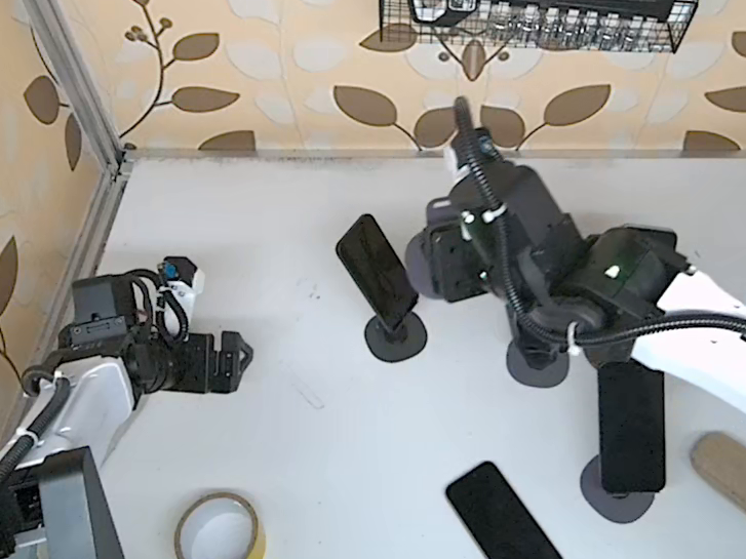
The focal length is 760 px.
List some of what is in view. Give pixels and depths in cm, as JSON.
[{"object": "brown cork oval pad", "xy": [735, 477], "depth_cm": 85.4}]
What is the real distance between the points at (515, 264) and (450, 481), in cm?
43.6
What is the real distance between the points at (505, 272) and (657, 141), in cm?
76.8
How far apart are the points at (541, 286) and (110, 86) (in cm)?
88.6
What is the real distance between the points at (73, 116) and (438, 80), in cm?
56.7
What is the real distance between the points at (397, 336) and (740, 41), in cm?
65.5
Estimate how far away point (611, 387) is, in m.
0.820
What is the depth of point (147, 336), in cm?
77.8
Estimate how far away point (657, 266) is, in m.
0.527
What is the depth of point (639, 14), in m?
0.874
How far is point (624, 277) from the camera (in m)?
0.515
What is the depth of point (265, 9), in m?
1.058
